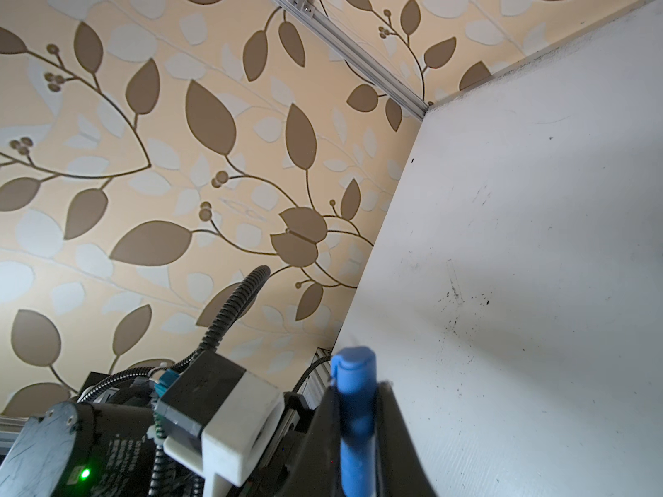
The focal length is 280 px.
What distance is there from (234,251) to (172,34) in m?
0.460

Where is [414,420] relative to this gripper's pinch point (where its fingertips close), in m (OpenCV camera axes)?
(0.126, 0.206, 0.341)

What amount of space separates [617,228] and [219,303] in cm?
75.0

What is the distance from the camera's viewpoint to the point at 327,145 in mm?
758

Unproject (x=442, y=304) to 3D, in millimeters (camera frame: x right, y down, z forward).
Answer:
(193, 90, 466)

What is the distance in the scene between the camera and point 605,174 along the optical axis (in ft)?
1.005

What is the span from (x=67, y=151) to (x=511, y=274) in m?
0.828

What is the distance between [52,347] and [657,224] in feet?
3.253

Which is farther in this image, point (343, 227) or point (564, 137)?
point (343, 227)

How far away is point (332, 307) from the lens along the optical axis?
82.2 cm

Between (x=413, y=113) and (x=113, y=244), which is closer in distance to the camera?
(x=113, y=244)

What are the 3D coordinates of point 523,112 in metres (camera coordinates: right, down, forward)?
(0.338, -0.224, 0.454)

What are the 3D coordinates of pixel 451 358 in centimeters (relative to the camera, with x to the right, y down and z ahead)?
(18.5, 15.6, 41.2)

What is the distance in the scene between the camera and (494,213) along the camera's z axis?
0.433 metres

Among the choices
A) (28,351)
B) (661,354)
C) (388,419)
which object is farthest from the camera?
(28,351)

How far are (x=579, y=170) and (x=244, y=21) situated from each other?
73.9 cm

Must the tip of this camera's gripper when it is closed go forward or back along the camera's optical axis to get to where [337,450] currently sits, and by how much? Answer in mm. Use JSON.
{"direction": "back", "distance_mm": 25}

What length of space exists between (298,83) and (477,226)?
0.556 meters

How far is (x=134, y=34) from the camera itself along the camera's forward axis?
60.1cm

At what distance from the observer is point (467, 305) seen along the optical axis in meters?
0.420

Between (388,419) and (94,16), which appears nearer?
(388,419)

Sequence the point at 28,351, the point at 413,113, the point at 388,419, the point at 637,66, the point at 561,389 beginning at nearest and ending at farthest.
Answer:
1. the point at 388,419
2. the point at 561,389
3. the point at 637,66
4. the point at 28,351
5. the point at 413,113

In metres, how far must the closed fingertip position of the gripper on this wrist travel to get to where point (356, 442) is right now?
0.011

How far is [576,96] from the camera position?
14.76 inches

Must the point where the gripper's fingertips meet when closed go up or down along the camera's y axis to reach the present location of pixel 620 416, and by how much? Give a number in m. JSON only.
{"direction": "down", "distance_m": 0.095}

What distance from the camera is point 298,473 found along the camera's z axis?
0.202 feet

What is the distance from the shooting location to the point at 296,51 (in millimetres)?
704
